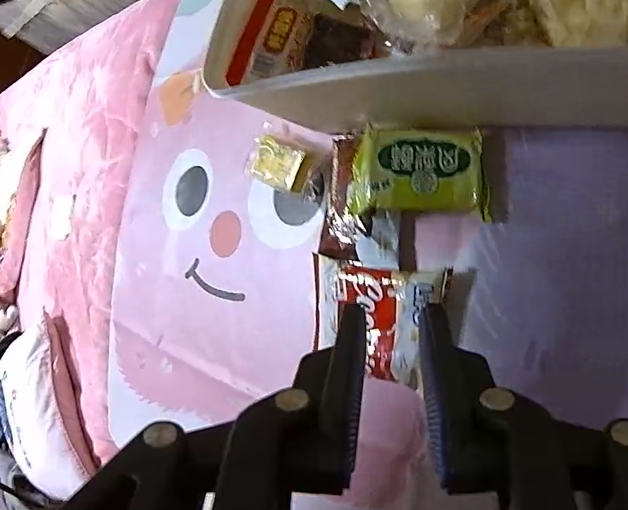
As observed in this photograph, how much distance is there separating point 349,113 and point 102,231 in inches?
23.66

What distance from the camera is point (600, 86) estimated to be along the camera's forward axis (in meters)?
0.136

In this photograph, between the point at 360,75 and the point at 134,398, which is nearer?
the point at 360,75

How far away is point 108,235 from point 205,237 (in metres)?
0.428

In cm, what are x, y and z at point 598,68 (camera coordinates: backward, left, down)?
(-12.3, -10.4, -6.8)

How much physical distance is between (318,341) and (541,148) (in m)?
0.169

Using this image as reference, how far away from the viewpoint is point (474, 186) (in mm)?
201

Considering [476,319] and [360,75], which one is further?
[476,319]

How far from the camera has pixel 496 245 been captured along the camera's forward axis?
202 millimetres

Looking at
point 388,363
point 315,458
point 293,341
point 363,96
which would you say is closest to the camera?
point 315,458

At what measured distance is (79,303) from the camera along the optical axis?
715 millimetres

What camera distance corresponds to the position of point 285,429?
7.4cm

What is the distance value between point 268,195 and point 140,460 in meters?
0.240

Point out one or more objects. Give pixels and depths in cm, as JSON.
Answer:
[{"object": "green packet", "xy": [425, 170], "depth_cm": 20.7}, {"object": "brown packet", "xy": [337, 202], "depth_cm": 24.1}, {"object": "small yellow packet", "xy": [280, 162], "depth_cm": 26.4}, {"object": "white bin", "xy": [530, 86], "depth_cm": 15.2}, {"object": "red-and-white cookie packet", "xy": [381, 303], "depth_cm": 22.3}]

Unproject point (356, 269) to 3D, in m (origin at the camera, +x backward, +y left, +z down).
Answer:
(-0.231, -0.023, 0.008)

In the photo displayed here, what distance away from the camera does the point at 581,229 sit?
0.178m

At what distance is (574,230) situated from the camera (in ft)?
0.589

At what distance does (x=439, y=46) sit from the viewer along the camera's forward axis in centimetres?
17.9
